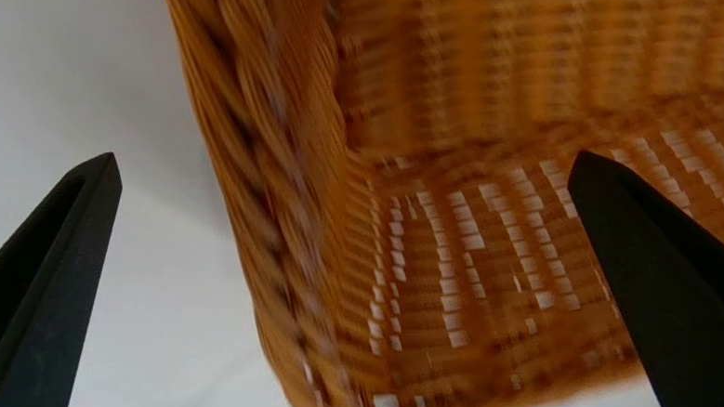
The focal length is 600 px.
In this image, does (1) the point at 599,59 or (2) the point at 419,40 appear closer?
(2) the point at 419,40

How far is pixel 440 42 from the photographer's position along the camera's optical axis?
180 mm

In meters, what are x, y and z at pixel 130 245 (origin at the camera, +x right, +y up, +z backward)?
(-0.084, -0.015, -0.210)

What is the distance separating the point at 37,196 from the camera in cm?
18.7

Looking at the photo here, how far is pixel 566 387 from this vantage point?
0.17m

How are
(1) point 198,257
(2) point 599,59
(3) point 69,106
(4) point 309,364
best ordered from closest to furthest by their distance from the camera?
(4) point 309,364 → (3) point 69,106 → (2) point 599,59 → (1) point 198,257

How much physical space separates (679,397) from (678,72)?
152 mm

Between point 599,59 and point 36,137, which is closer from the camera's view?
point 36,137

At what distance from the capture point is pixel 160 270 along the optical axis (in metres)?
0.22

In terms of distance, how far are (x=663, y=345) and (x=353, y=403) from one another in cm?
7.8

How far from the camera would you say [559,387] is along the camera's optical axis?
0.551ft

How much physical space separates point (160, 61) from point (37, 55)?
34 mm

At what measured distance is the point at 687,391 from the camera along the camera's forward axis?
0.299 feet

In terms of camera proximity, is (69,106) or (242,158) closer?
(242,158)

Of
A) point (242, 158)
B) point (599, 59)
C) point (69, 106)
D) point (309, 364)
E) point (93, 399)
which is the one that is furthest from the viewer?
point (93, 399)

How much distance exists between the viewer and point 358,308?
16.7 centimetres

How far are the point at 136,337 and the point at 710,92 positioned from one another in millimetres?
236

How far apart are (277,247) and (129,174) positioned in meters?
0.10

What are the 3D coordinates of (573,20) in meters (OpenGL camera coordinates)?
(0.064, 0.056, -0.189)

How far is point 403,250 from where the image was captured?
0.18 metres

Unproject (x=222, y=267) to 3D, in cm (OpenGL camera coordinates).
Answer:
(-5.4, -2.5, -22.9)

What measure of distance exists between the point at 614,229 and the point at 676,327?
0.02m

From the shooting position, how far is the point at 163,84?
17.7 cm
